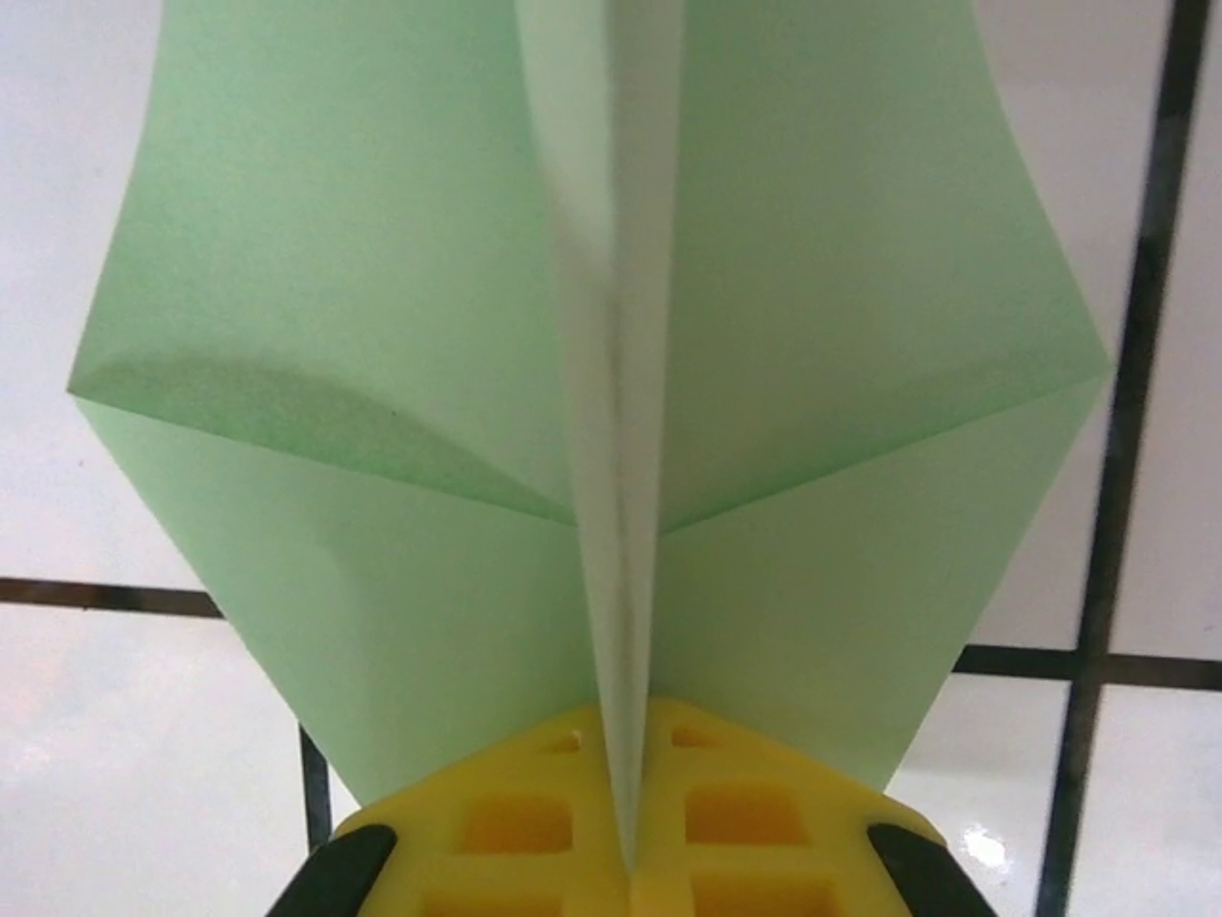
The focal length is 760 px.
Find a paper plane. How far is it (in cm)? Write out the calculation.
Position in the image: (384, 575)
Opposite edges: (115, 458), (1062, 458)
Size in the image = 1062 - 115 = 947 px
Actual size: about 11.3 cm
Depth = focal length * actual size / size in the image = 760 * 11.3 / 947 = 9.1 cm
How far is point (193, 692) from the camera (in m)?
0.107
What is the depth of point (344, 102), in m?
0.082
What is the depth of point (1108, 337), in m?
0.082
